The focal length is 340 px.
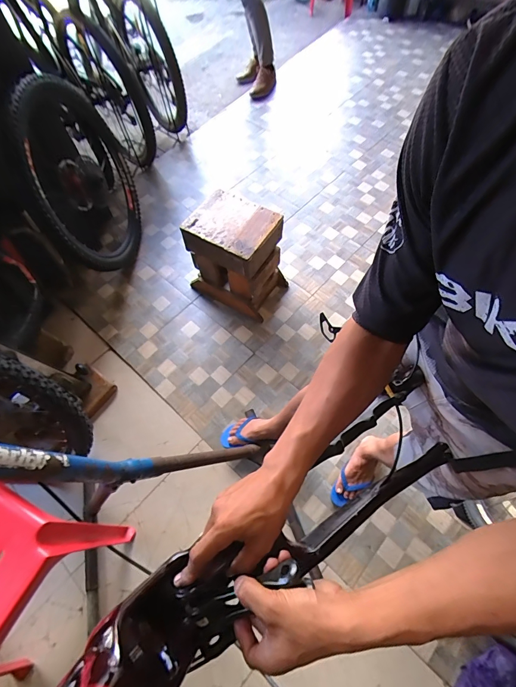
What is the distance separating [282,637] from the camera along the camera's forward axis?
322mm

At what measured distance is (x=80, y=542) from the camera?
90.4cm

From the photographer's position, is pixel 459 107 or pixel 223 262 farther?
pixel 223 262

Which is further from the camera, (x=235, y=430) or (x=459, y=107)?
(x=235, y=430)

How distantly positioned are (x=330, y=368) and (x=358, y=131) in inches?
89.65

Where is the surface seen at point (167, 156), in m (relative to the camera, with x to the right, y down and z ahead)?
(-0.568, -1.168, 2.115)

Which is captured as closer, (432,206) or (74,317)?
(432,206)

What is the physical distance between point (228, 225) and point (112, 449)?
3.134 feet

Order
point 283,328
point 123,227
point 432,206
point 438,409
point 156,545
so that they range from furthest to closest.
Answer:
1. point 123,227
2. point 283,328
3. point 156,545
4. point 438,409
5. point 432,206

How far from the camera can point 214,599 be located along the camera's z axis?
388 millimetres

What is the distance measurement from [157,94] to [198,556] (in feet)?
9.36

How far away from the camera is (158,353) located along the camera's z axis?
1.50 metres

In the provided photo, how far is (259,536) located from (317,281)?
137.6 cm

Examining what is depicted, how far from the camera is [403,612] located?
0.31 metres

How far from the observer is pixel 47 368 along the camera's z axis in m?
1.18

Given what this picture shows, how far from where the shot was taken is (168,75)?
2.20m

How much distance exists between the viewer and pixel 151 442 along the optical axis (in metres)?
1.32

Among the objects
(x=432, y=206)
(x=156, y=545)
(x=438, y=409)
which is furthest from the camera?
(x=156, y=545)

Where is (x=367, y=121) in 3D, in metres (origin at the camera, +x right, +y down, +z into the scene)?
(0.706, -1.438, 2.185)

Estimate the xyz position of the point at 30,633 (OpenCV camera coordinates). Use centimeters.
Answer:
(-71.1, 90.7, 105.9)

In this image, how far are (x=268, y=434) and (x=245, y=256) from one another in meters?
0.63

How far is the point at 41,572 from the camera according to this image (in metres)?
0.79

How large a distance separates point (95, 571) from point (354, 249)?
1.72m
